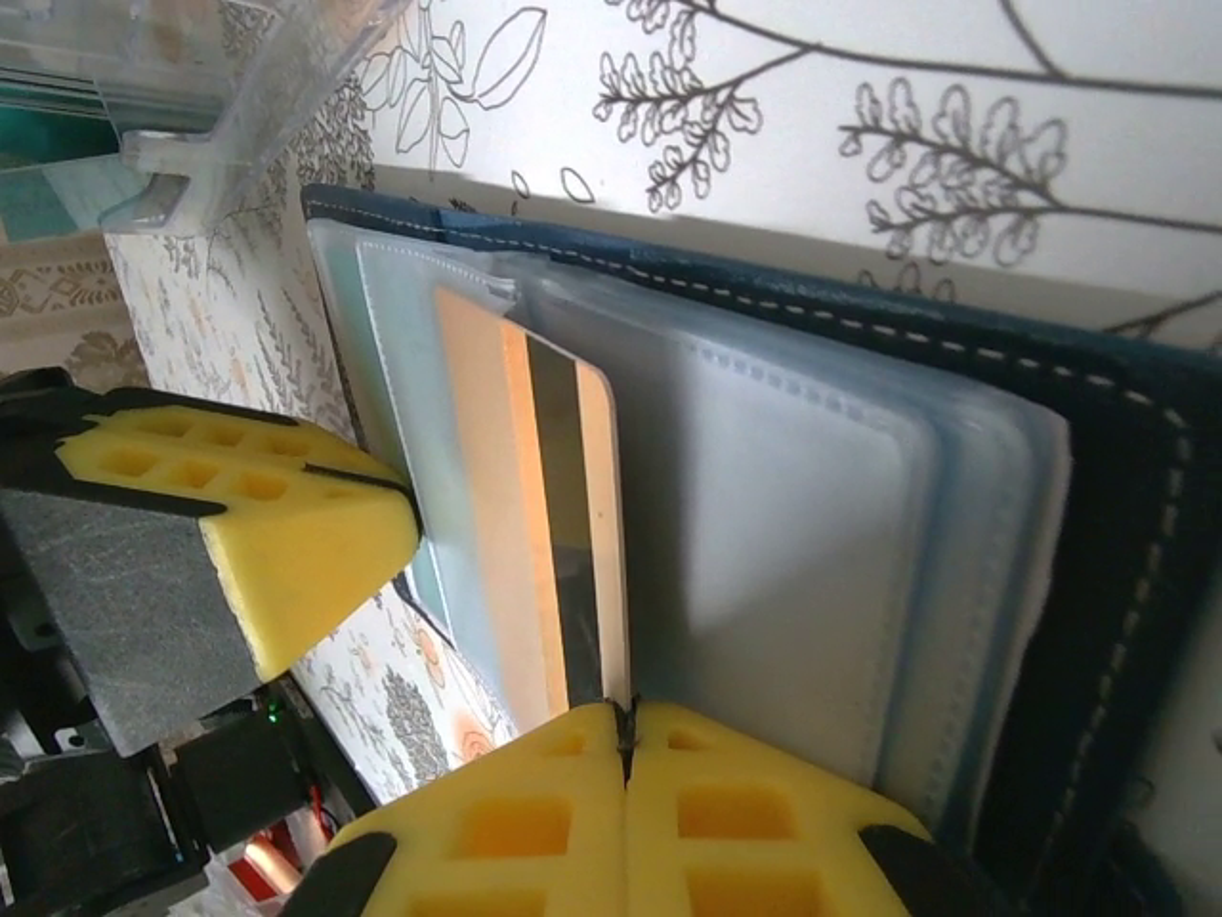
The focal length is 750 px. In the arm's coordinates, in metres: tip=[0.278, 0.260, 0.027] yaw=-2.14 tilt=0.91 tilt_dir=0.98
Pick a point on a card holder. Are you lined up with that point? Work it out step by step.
Card holder: pixel (1138, 539)
Spot straight below the gripper: (721, 683)
Error right in the image ≈ 0.043 m
Error up in the image ≈ 0.043 m
Image right, in the arm's axes = (cos(yaw), sin(yaw)) = (cos(-2.14), sin(-2.14)) = (-0.539, -0.842)
Image up, in the arm's axes = (-sin(yaw), cos(yaw)) = (0.842, -0.539)
Move = error right × image right + error up × image up = 0.043 × (-0.539, -0.842) + 0.043 × (0.842, -0.539) = (0.013, -0.059) m
Goal = tip + move = (0.278, 0.260) + (0.013, -0.059) = (0.291, 0.201) m
Length of the move = √(0.013² + (-0.059)²) = 0.060 m
Lined up (within 0.02 m)? 0.060 ≥ 0.02, so no
